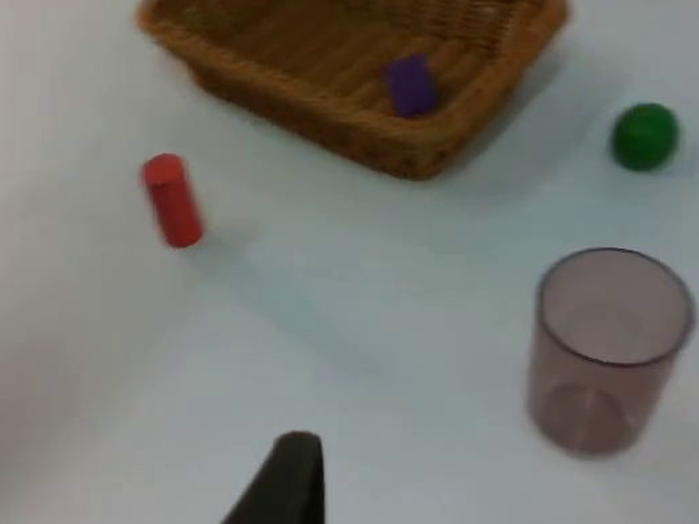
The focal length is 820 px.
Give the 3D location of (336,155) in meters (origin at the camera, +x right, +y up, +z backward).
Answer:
(-0.009, 0.079, -0.605)

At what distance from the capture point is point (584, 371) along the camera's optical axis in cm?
36.5

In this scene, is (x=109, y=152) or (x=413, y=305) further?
(x=109, y=152)

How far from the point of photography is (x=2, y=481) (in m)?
0.445

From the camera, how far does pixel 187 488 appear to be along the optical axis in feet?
1.422

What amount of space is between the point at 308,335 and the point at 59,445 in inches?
5.97

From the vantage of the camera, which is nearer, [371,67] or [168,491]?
[168,491]

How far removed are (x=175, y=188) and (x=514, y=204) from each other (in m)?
0.225

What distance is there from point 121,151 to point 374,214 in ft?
0.680

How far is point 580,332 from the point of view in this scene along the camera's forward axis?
42.8 cm

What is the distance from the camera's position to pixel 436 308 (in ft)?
1.645

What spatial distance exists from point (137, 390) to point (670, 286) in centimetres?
29.5

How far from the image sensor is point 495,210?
21.80 inches

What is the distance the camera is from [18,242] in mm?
568

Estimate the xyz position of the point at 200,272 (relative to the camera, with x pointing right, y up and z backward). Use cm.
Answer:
(-9.7, -0.7, -53.7)

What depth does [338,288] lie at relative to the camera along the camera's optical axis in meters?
0.518

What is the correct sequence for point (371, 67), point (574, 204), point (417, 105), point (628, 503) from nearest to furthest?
point (628, 503) → point (574, 204) → point (417, 105) → point (371, 67)

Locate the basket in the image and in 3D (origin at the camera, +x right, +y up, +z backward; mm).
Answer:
(334, 125), at (-11, 95, -570)

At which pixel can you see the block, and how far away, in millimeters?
(409, 83), 600 millimeters
